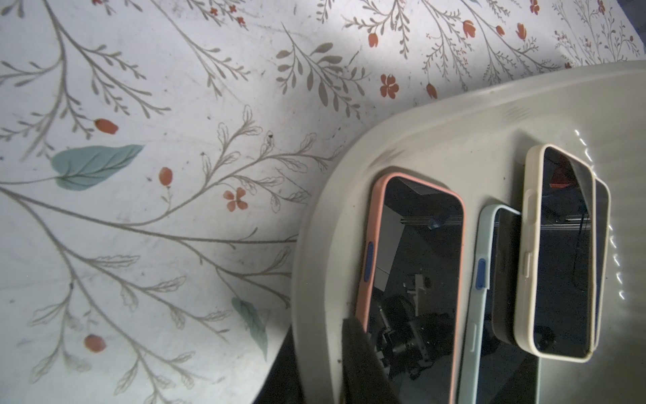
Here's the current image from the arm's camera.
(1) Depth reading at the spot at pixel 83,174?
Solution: 3.8 inches
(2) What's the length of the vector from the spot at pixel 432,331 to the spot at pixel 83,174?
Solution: 7.5 inches
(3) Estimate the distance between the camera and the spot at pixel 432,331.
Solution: 5.3 inches
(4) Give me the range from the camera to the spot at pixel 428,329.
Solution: 5.2 inches
